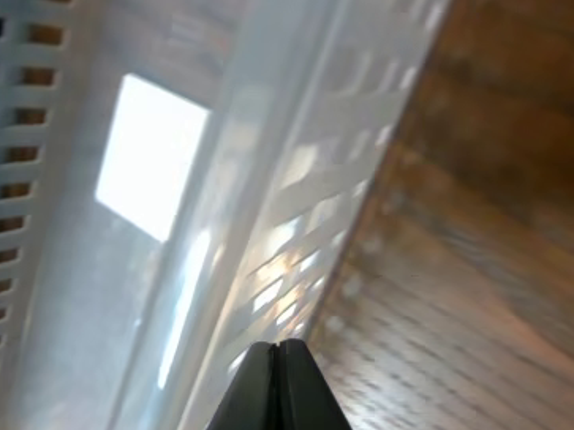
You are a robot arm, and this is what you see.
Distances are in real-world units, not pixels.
The vector from the spot at (334, 163) to the spot at (402, 57) has a length of three centimetres.
In this image, the spot at (46, 405) is behind the spot at (443, 79) by roughly nine centimetres.
Measured from the camera, the spot at (478, 407) is thirteen centimetres away.
